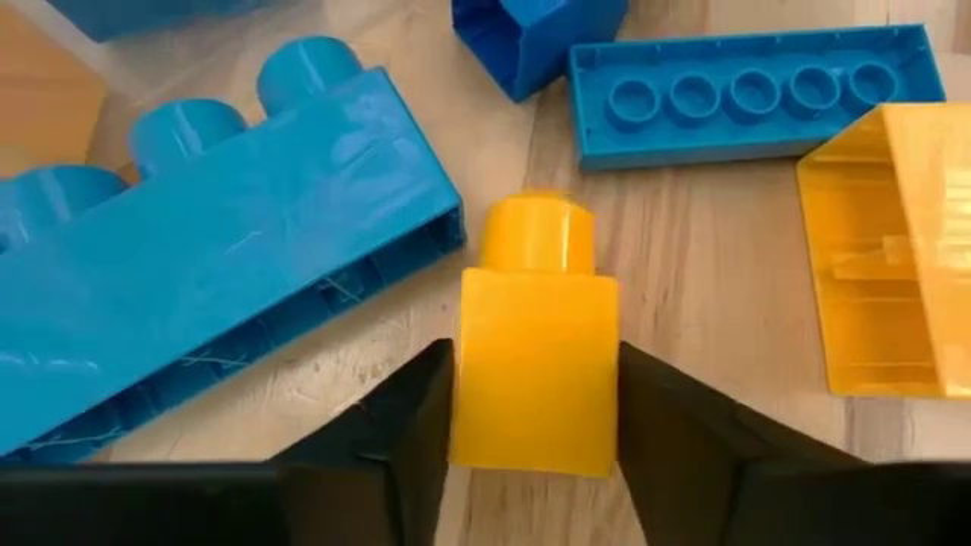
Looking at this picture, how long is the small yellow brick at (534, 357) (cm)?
approx. 5.7 centimeters
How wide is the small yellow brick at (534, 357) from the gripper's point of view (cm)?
approx. 3.1 centimeters
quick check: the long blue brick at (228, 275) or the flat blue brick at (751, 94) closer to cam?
the long blue brick
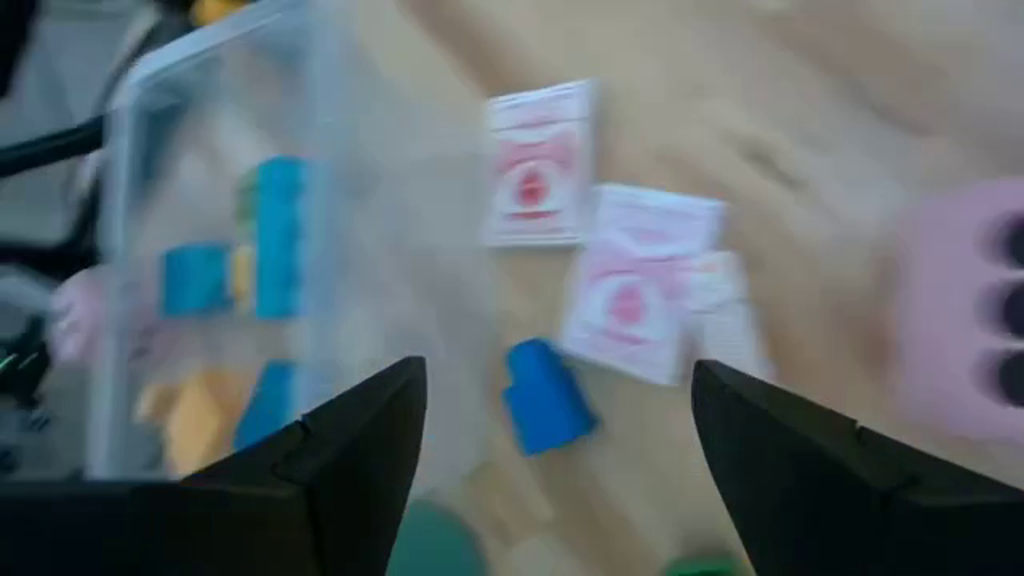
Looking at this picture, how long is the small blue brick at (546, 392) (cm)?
approx. 6.0 centimeters
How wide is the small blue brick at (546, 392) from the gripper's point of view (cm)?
approx. 4.1 centimeters
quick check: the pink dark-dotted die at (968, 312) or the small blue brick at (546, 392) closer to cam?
the pink dark-dotted die
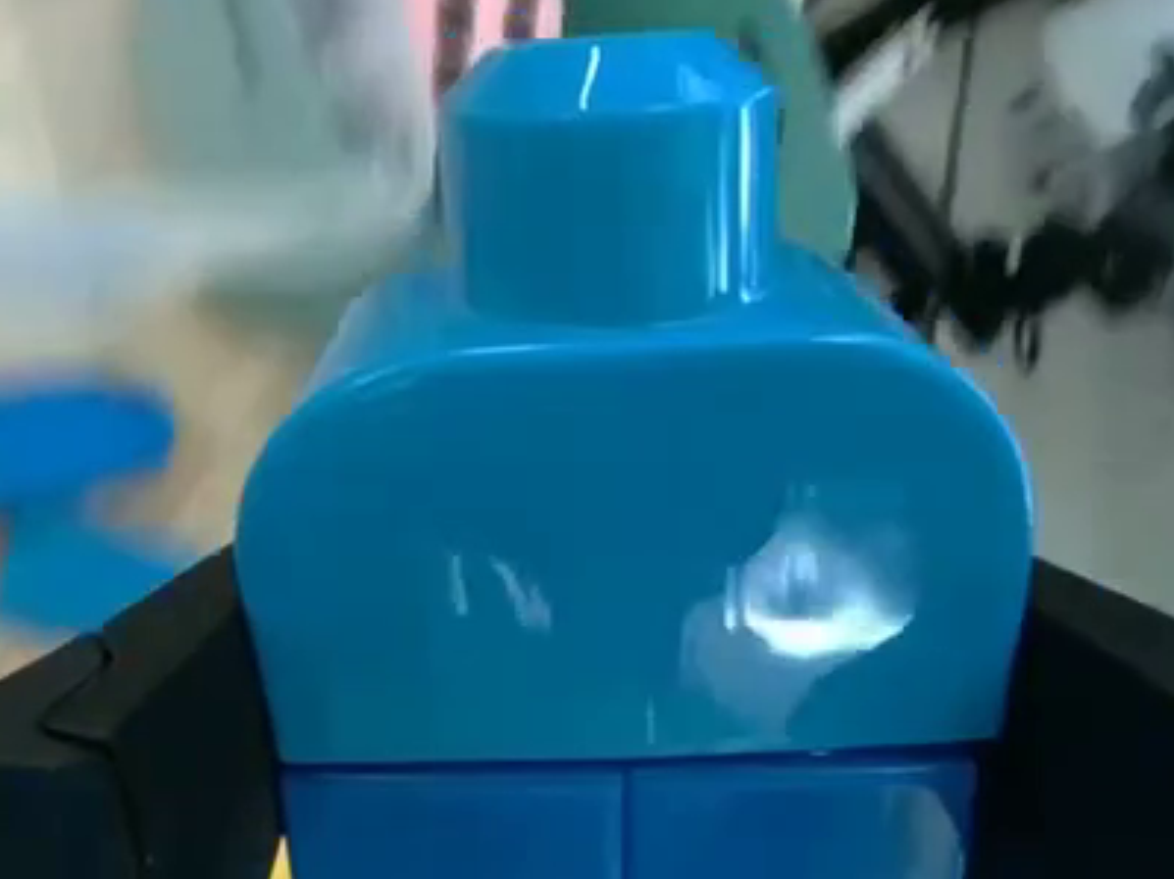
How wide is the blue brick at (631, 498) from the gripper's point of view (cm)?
approx. 5.1 centimeters
